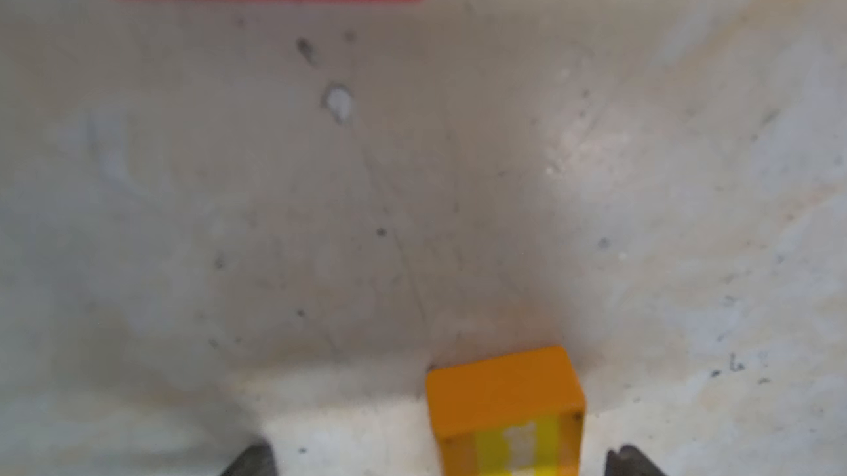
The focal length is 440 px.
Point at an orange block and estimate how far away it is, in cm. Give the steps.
Location: (507, 404)
Edge pixels: (443, 473), (579, 446)
Apparent span = sqrt((579 - 443)**2 + (473 - 446)**2) = 139 px
Actual span ~ 2.6 cm
Depth = focal length * actual span / apparent span = 440 * 2.6 / 139 = 8.2 cm
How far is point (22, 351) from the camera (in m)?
0.069
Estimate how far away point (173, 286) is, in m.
0.066
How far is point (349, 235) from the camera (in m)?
0.066
